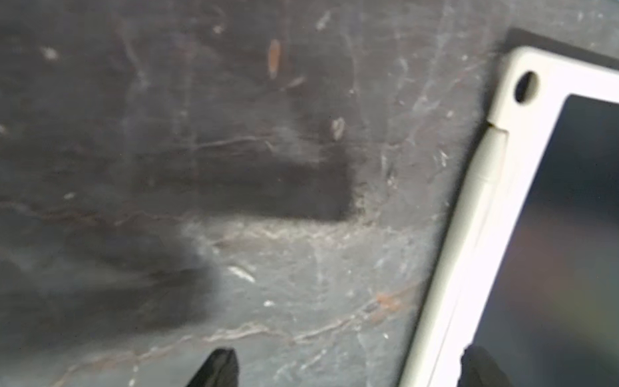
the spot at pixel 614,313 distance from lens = 17.6 centimetres
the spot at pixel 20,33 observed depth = 7.3 centimetres
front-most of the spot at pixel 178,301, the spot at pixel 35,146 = the spot at pixel 35,146
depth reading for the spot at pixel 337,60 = 9.2 centimetres
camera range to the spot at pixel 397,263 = 12.6 centimetres
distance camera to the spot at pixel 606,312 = 17.3 centimetres
